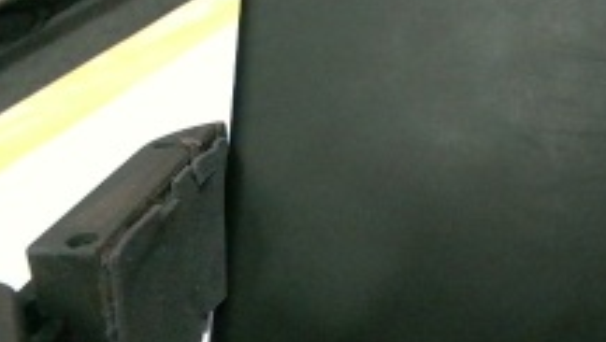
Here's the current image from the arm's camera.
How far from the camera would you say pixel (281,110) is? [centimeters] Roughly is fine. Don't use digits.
ten centimetres

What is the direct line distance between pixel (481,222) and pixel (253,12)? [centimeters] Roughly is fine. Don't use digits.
five centimetres

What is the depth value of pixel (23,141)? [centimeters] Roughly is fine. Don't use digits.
forty-four centimetres

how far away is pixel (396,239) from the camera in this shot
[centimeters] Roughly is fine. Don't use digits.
nine centimetres

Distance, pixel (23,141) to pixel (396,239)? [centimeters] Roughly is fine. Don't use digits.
forty centimetres

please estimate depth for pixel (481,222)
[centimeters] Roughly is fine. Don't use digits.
nine centimetres

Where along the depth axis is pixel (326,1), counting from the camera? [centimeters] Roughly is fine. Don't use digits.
ten centimetres

